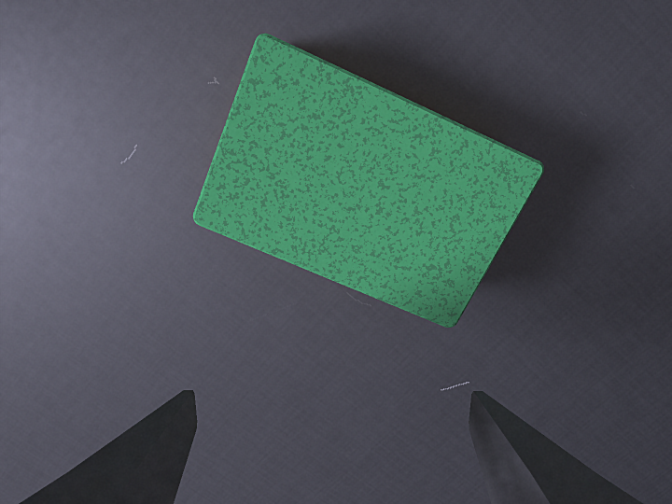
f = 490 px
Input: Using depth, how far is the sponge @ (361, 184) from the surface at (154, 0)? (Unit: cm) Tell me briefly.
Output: Best guess: 11.0 cm.
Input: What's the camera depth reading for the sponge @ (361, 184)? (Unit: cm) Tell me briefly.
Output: 17.3 cm.
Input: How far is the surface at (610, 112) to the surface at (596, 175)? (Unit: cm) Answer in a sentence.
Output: My estimate is 2.6 cm.
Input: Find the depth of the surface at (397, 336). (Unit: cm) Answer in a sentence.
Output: Its depth is about 23.7 cm.
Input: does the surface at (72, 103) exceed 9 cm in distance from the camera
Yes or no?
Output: Yes.
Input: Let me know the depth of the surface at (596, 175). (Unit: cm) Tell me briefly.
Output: Approximately 21.1 cm.
